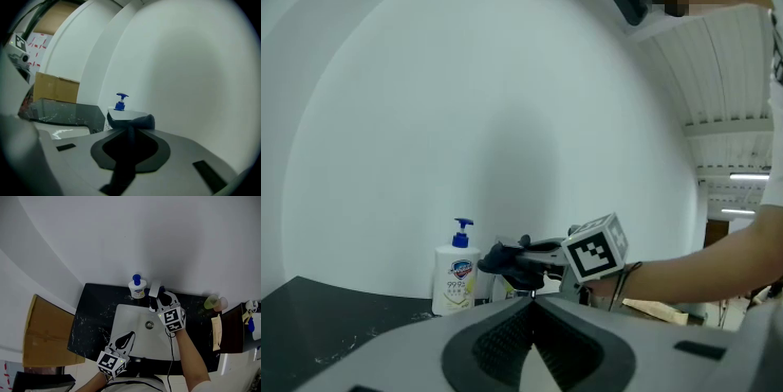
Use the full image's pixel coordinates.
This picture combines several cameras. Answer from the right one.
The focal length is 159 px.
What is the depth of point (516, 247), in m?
0.300
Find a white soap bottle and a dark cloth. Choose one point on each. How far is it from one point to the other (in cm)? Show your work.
White soap bottle: pixel (456, 279), depth ≈ 27.1 cm
Dark cloth: pixel (505, 260), depth ≈ 29.7 cm
Difference across the image ≈ 9.7 cm
Depth difference = 29.7 − 27.1 = 2.6 cm
Total distance = √(difference across the image² + depth difference²) = √(9.7² + 2.6²) = 10.0 cm
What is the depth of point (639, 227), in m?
0.830
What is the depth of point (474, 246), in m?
0.377
